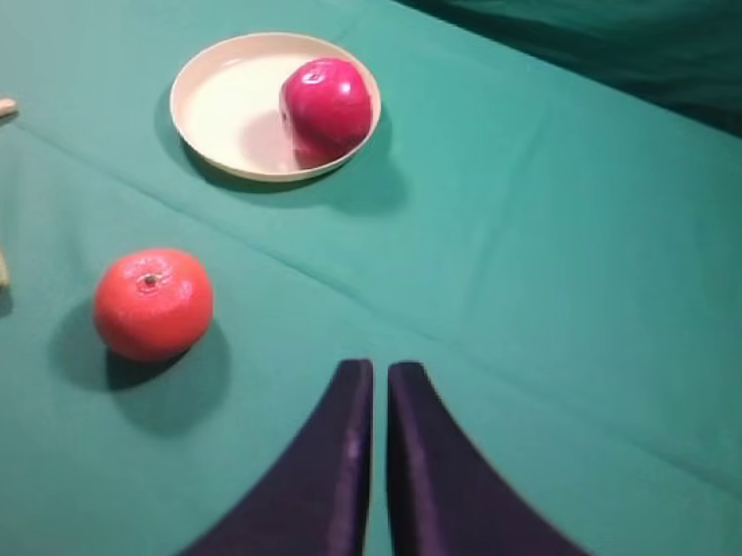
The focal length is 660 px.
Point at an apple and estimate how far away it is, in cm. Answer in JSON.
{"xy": [154, 294], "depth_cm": 41.9}
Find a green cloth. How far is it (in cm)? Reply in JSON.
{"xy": [584, 254], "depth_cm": 54.3}
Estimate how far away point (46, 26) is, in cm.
65.1
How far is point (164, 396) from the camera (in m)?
0.437
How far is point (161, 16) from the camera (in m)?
0.676
